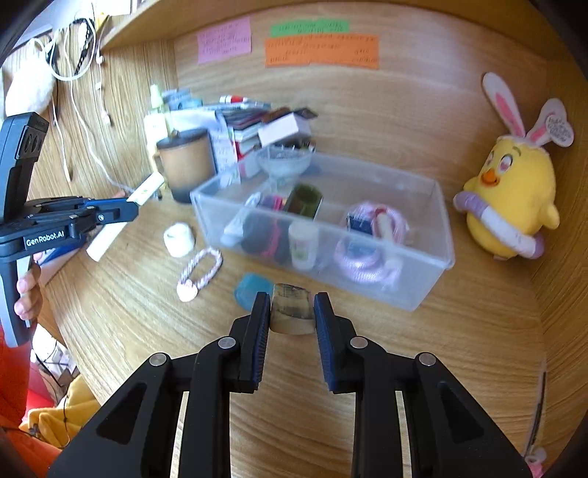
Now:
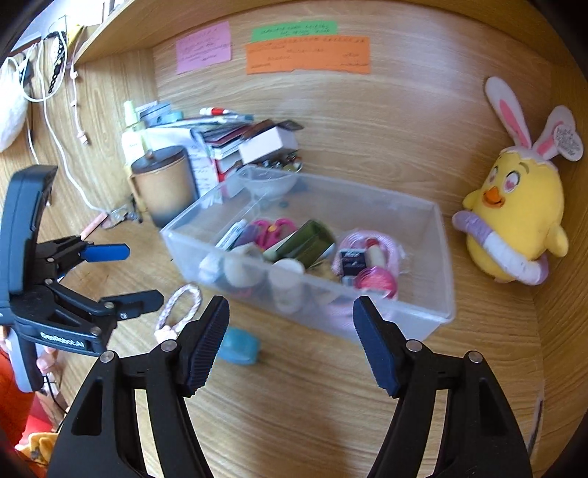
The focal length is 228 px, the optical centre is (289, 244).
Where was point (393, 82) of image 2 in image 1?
[399, 77]
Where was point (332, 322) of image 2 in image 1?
[346, 275]
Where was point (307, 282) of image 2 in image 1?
[324, 229]
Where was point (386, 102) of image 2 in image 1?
[392, 94]
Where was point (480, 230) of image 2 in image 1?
[478, 205]
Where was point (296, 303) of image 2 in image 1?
[312, 257]
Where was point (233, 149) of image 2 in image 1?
[253, 133]
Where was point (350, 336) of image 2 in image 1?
[363, 291]
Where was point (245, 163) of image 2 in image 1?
[263, 145]
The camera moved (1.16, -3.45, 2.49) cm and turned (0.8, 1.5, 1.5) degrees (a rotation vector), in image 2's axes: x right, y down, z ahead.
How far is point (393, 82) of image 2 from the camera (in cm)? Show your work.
In image 1: (399, 77)
Lens distortion: too large to triangulate
Estimated depth ≈ 24.0 cm
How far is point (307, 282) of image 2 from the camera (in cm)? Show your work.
In image 1: (324, 229)
Lens distortion: small
Without the rotation = (324, 229) rotated by (-0.8, -1.5, -1.5) degrees = (318, 231)
Parallax in y = 231 - 282 = -51 px
Pixels from centre = 231 - 244 = -13 px
Depth = (focal length · move down - pixels from centre · move ahead) / parallax = (228 · (-3.45) - (-13) · 2.49) / (-51) = (-786.6 - (-32.37)) / (-51) = -754.23 / (-51) = 14.8 cm
